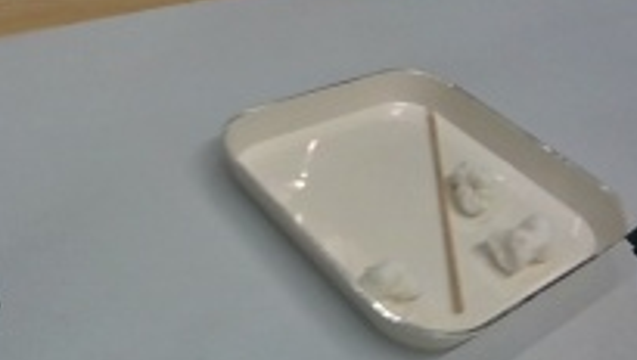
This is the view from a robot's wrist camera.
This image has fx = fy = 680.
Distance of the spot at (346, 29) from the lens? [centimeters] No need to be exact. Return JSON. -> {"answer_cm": 45}
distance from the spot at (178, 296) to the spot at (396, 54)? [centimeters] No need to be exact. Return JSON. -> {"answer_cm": 24}
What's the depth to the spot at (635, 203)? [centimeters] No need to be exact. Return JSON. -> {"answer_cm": 36}
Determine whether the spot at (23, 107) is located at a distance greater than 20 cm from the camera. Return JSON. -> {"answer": true}
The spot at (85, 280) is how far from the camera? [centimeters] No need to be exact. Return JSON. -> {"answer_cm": 26}
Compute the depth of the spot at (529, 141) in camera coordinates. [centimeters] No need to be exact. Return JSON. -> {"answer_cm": 35}
